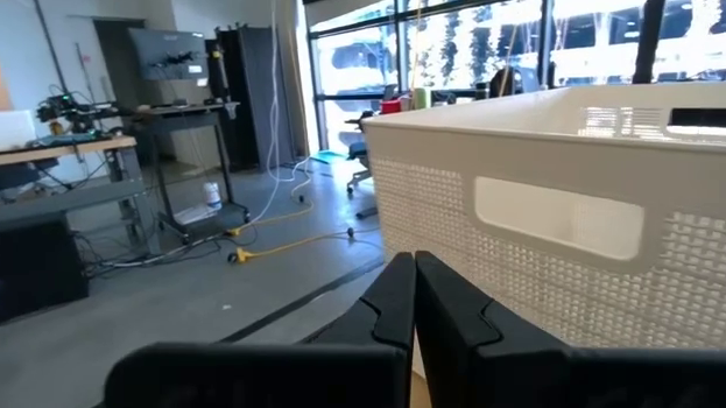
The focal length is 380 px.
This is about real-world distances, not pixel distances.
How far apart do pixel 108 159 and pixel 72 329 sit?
139.5 centimetres

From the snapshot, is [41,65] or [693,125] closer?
[693,125]

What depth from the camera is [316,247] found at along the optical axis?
2.597m

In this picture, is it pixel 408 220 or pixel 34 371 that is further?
pixel 34 371

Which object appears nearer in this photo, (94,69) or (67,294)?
(67,294)

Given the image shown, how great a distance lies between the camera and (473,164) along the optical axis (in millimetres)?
204

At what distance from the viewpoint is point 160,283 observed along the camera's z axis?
2.265m

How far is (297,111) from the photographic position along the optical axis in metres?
4.966

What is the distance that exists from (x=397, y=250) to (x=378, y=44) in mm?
4320

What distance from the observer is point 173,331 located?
1.808m

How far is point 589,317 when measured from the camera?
17.4 centimetres

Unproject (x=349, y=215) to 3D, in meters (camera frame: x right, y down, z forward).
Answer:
(-0.115, 0.093, 3.153)

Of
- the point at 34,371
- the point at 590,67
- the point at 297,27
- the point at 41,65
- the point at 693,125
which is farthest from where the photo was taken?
the point at 297,27

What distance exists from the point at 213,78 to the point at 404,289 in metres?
3.233

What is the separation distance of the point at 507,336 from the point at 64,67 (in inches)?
193.10

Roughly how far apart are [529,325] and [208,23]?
193.08 inches

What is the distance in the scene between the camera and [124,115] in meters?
2.545

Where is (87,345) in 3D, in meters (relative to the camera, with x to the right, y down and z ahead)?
(-1.282, 0.660, 1.753)

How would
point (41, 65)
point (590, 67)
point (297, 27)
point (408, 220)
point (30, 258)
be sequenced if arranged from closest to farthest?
1. point (408, 220)
2. point (30, 258)
3. point (590, 67)
4. point (41, 65)
5. point (297, 27)

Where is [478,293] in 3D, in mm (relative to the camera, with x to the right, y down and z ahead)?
(24, 18, 77)

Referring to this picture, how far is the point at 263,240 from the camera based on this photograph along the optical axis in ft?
9.147

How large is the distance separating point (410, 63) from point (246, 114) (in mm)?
2008

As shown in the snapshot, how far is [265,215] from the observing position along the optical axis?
328.5cm
